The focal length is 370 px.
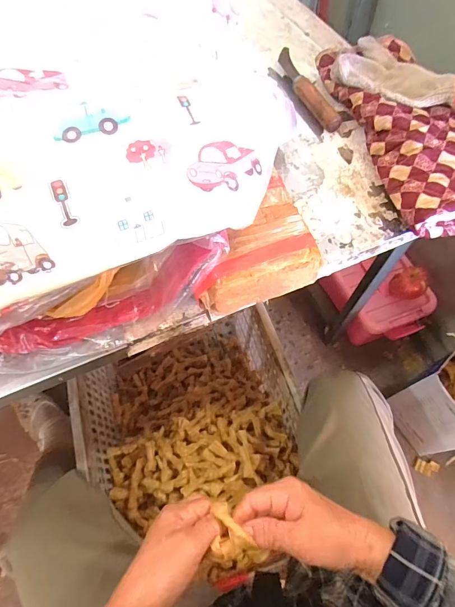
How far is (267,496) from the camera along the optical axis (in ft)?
1.036

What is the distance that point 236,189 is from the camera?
0.309 metres

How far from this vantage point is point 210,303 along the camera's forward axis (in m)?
0.357

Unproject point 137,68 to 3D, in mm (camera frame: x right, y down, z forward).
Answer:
(-94, -244, 381)

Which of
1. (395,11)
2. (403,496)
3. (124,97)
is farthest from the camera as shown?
(395,11)

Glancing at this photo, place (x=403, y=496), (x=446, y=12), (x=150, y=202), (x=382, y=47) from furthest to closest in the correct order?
(x=446, y=12)
(x=382, y=47)
(x=403, y=496)
(x=150, y=202)

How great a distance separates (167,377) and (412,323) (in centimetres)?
57.6

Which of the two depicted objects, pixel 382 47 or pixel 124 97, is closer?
pixel 124 97

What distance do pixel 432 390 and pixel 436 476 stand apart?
0.282 metres

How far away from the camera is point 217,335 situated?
961 millimetres

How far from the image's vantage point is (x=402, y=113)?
1.486ft

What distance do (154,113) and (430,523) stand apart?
3.084ft

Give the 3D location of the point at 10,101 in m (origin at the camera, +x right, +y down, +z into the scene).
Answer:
(-0.183, -0.170, 0.308)

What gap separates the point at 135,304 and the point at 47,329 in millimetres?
89

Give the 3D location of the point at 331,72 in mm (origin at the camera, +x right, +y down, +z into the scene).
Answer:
(146, -324, 513)

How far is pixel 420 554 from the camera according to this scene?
282 mm

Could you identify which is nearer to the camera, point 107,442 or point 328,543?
point 328,543

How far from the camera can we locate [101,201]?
28.7 centimetres

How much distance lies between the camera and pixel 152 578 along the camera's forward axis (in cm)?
27.4

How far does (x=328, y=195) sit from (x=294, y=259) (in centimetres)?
15.5

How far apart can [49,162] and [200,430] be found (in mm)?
513

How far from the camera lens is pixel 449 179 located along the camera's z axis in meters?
0.409
